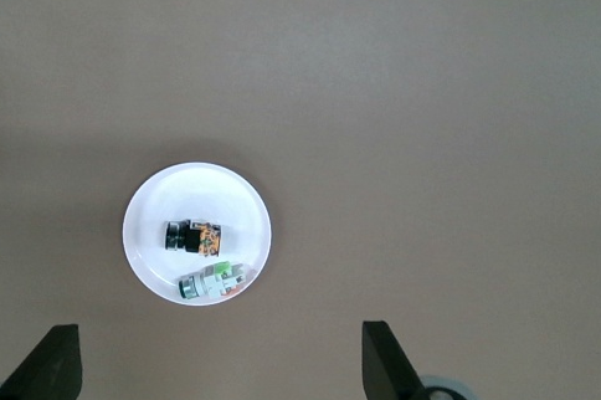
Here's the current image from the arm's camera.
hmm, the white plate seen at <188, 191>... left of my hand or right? Left
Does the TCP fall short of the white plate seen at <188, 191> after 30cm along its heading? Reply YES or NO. YES
